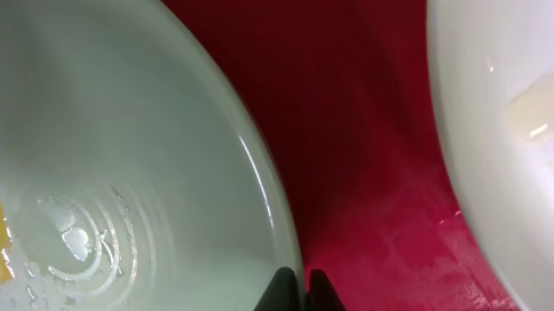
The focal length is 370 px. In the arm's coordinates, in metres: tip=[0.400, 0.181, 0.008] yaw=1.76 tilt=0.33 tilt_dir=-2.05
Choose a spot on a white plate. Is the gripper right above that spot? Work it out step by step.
White plate: pixel (548, 14)
Where the gripper would land: (311, 260)
Offset right in the picture ≈ 0.047 m
Offset up in the picture ≈ 0.064 m
Picture right, in the arm's axes = (cos(yaw), sin(yaw)) = (cos(1.76), sin(1.76)) = (-0.188, 0.982)
Picture up, in the arm's axes = (-sin(yaw), cos(yaw)) = (-0.982, -0.188)
Move = offset right × picture right + offset up × picture up = 0.047 × (-0.188, 0.982) + 0.064 × (-0.982, -0.188) = (-0.072, 0.034) m
New position = tip + move = (0.400, 0.181) + (-0.072, 0.034) = (0.328, 0.215) m
Distance to move = √((-0.072)² + 0.034²) = 0.080 m
Lined up (within 0.02 m)? 0.080 ≥ 0.02, so no
